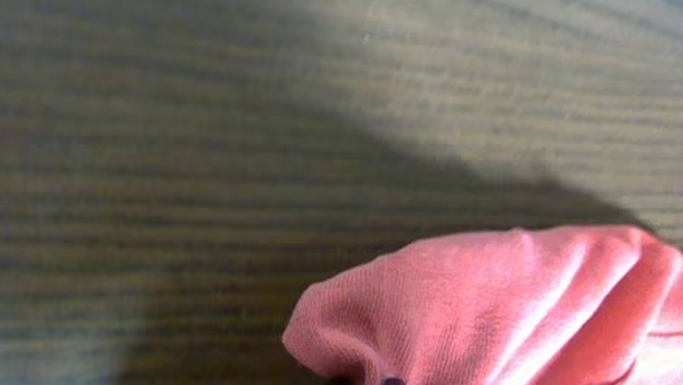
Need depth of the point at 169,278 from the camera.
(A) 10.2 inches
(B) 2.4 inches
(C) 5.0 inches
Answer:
C
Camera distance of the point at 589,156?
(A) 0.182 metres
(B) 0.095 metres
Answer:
A
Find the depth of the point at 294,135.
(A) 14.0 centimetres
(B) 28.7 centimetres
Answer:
A
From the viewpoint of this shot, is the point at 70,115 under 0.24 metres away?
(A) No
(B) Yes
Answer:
B
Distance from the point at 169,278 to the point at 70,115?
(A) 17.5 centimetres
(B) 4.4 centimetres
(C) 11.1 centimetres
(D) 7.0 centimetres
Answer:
B
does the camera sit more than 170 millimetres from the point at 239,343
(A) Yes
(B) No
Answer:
B
